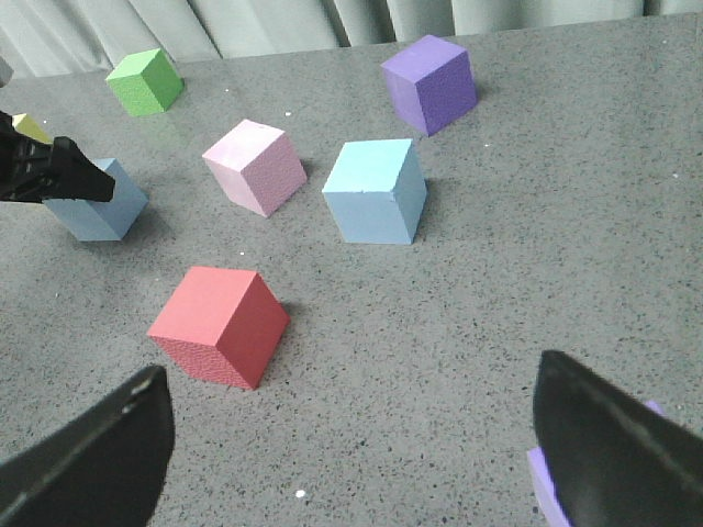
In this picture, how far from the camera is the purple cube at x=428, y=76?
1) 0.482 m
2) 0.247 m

1

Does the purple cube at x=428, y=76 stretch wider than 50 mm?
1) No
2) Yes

2

